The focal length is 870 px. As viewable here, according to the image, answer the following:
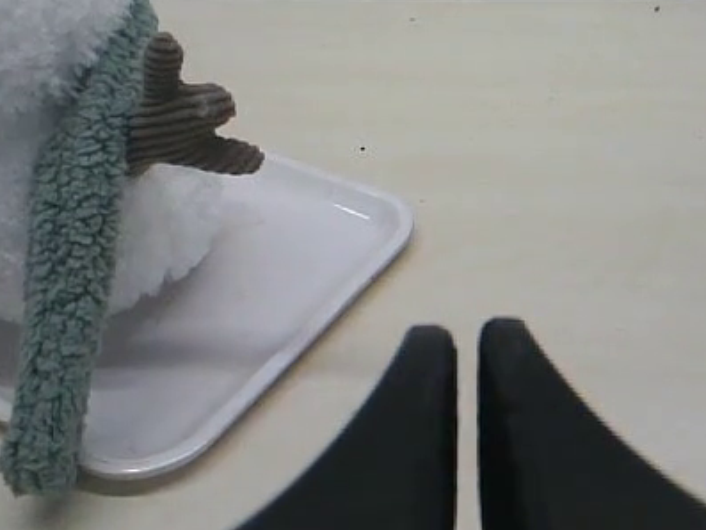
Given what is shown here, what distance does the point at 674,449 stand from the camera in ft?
1.09

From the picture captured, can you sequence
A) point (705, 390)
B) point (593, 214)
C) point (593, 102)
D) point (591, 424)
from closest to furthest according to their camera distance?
1. point (591, 424)
2. point (705, 390)
3. point (593, 214)
4. point (593, 102)

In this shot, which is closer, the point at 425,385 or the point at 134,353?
the point at 425,385

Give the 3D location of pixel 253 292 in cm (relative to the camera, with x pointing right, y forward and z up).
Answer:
(-4.6, 41.5, -1.2)

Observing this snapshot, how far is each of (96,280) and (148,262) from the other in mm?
55

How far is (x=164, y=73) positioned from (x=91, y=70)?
3.8cm

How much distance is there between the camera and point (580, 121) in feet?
1.70

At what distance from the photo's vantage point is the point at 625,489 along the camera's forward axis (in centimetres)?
7.4

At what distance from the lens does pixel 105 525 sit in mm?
326

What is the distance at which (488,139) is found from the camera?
0.51 metres

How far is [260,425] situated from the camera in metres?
0.35

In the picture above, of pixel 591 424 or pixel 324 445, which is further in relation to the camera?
pixel 324 445

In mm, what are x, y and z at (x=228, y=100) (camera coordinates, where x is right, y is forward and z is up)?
(-44, 309, 58)

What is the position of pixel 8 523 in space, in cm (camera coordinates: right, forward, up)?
(-11.9, 33.0, -8.9)

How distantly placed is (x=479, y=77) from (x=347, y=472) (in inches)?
20.22

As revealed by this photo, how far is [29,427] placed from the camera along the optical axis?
315mm

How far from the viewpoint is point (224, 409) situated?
35.6cm

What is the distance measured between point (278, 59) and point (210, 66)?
45 mm

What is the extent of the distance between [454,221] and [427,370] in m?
0.35

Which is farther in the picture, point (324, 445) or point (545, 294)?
point (545, 294)

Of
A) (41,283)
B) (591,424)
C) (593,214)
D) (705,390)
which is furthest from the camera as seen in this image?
(593,214)

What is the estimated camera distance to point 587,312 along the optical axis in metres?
0.39
